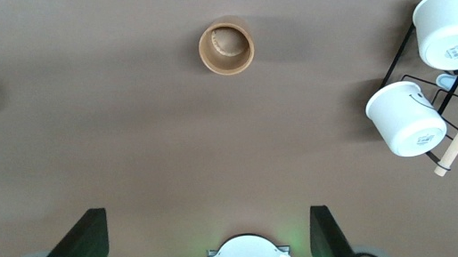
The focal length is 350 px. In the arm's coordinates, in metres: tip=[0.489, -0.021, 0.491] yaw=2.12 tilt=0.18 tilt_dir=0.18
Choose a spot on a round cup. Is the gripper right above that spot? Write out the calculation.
Round cup: at (453, 36)
Spot straight below the gripper: (240, 49)
Gap right in the image ≈ 0.292 m
Gap up in the image ≈ 0.039 m
Image right, in the arm's axes = (cos(yaw), sin(yaw)) = (cos(2.12), sin(2.12)) = (-0.522, 0.853)
Image up, in the arm's axes = (-sin(yaw), cos(yaw)) = (-0.853, -0.522)
Move = gap right × image right + gap up × image up = 0.292 × (-0.522, 0.853) + 0.039 × (-0.853, -0.522) = (-0.186, 0.229) m
New position = tip + move = (0.489, -0.021) + (-0.186, 0.229) = (0.303, 0.208) m
Distance to move = √((-0.186)² + 0.229²) = 0.295 m
Lined up (within 0.02 m)? 0.295 ≥ 0.02, so no
